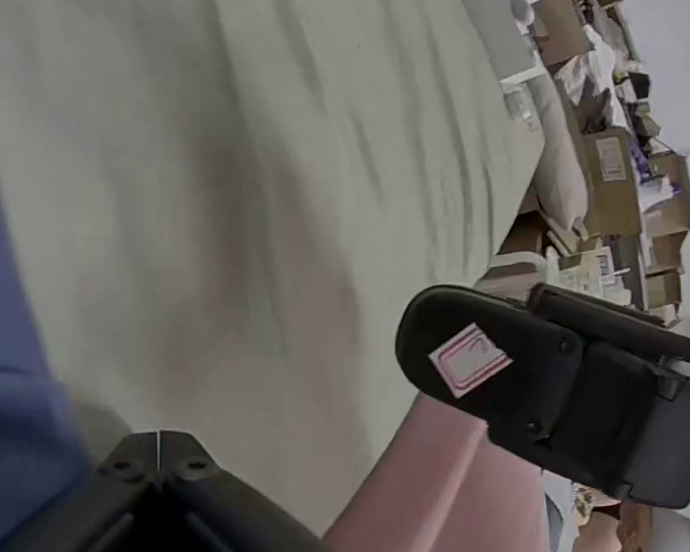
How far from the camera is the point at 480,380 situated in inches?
5.89

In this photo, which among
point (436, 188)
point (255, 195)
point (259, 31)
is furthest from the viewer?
point (436, 188)

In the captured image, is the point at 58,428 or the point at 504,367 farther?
the point at 504,367

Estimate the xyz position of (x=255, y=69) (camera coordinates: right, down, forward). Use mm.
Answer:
(-31, -79, 172)

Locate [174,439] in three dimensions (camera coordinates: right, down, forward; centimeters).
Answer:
(-3.5, 3.7, 9.8)

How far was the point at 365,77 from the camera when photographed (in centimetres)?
25.8

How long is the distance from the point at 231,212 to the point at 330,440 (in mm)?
93

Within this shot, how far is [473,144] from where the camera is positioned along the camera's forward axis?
0.427 meters

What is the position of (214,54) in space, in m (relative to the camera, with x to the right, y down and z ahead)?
(-0.042, -0.078, 0.154)

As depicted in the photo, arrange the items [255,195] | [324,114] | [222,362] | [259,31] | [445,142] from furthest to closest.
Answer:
[445,142], [324,114], [259,31], [255,195], [222,362]

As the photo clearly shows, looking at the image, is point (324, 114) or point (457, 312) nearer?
point (457, 312)

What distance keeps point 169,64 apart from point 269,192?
2.18 inches

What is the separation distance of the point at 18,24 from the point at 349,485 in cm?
19.7

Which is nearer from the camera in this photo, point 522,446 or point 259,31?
point 522,446

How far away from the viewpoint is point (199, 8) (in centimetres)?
15.1

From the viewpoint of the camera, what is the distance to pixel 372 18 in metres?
0.294

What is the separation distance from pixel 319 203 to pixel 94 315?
4.32 inches

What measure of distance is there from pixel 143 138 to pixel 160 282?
0.134 ft

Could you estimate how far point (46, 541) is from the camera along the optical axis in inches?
2.30

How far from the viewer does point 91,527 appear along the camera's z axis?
6.6 cm

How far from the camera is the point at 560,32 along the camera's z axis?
1438 millimetres

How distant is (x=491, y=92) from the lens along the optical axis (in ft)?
1.957

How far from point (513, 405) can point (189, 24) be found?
0.529 ft
